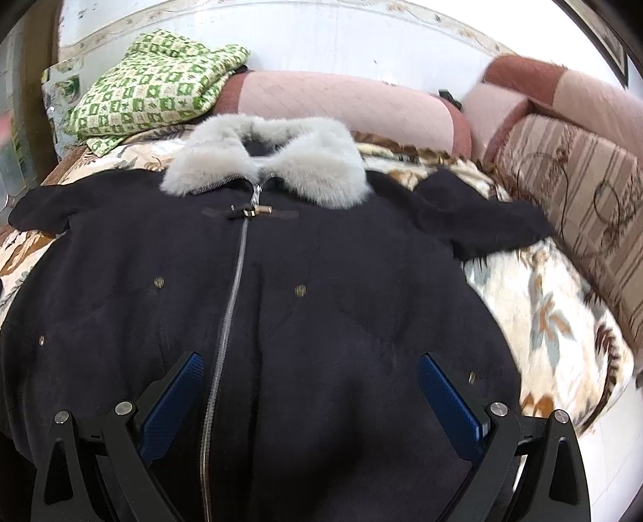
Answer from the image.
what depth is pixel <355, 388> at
0.143 metres
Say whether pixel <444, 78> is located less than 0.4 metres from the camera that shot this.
no
